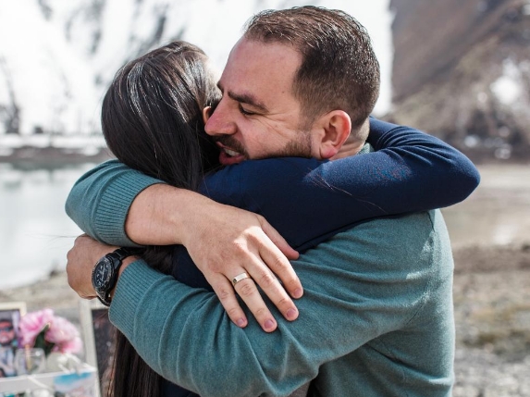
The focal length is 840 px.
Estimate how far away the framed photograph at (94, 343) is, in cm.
315.8
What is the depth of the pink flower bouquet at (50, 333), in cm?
313.7
